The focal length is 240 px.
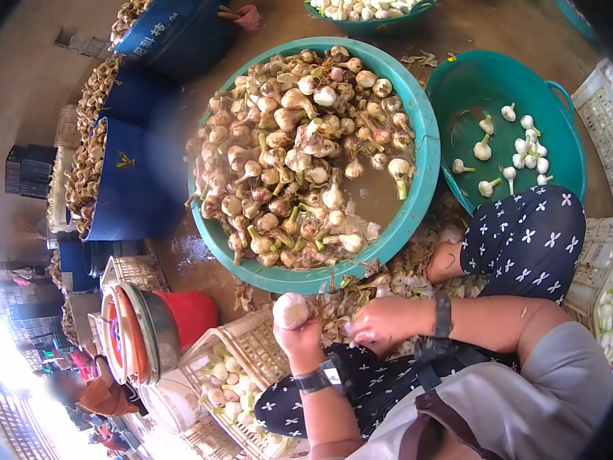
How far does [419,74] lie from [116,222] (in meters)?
1.43

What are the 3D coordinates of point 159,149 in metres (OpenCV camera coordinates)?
(-0.861, -0.481, 1.135)

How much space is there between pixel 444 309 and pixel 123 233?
1267 mm

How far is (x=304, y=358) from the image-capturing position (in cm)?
35.1

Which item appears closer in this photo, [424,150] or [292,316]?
[292,316]

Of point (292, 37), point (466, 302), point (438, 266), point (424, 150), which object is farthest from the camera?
point (292, 37)

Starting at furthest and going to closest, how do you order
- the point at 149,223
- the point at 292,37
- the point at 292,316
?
the point at 149,223
the point at 292,37
the point at 292,316

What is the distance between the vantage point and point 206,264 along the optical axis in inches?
38.62

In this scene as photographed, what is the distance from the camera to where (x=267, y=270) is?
0.65 meters

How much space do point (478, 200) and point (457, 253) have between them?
0.25 metres

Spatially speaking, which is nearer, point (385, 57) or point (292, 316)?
point (292, 316)

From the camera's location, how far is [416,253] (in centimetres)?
55.2

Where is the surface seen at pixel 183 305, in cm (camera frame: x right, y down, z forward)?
(-45.5, 28.0, 76.0)

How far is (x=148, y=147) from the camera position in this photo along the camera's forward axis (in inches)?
41.46

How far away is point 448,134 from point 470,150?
0.09 meters

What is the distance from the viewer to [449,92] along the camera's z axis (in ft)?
1.68

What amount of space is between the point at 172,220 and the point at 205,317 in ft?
2.63

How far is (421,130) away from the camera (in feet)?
1.49

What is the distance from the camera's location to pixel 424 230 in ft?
1.95

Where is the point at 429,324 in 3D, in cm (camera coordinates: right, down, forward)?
(17.2, 13.0, 27.6)

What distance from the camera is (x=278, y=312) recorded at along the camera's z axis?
1.230 ft

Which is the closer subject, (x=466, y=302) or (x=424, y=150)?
(x=466, y=302)

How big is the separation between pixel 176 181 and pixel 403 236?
1353 millimetres
